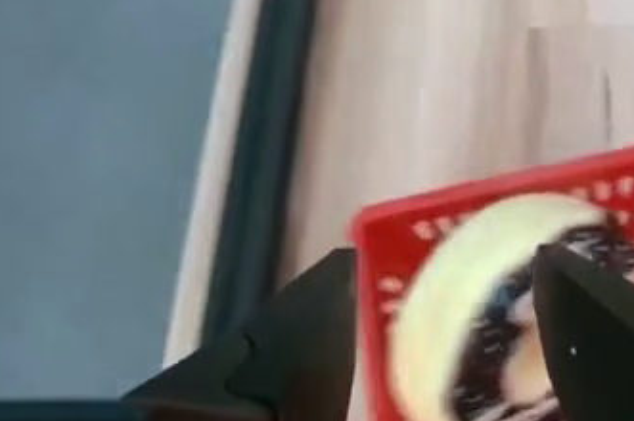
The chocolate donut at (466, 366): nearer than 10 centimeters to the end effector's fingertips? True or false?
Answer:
True.
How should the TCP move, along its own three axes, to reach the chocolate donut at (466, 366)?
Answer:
0.6 centimeters to the right, 4.0 centimeters down, 2.5 centimeters forward.
